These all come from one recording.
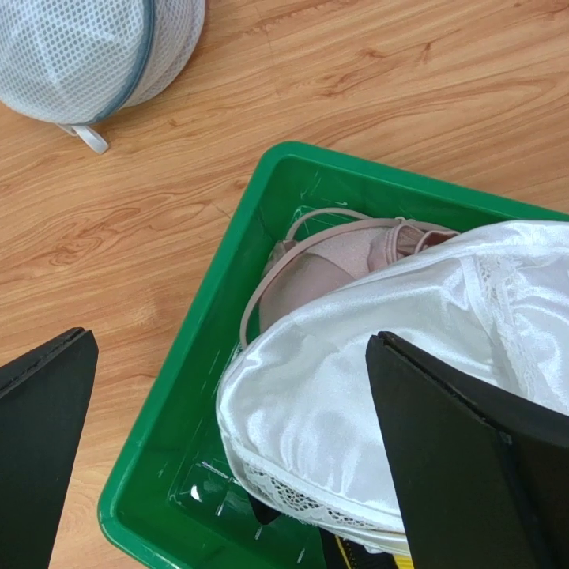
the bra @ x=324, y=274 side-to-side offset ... 5.0 centimetres to the right
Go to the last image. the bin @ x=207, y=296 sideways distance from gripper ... 1.2 centimetres to the left
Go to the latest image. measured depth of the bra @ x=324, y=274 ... 26.9 centimetres
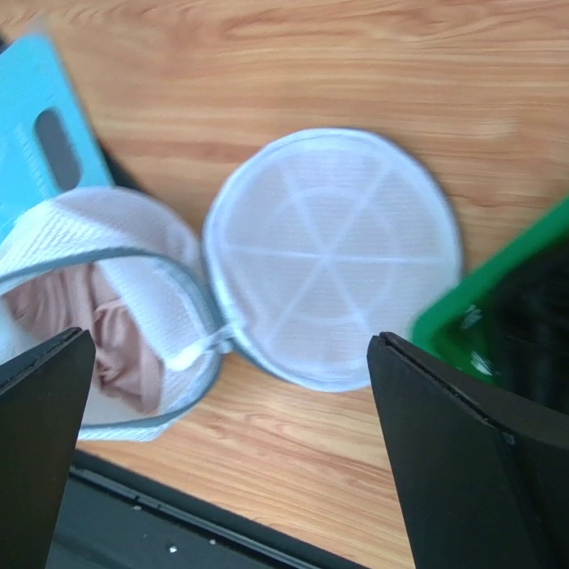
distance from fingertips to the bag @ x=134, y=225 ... 16.7 centimetres
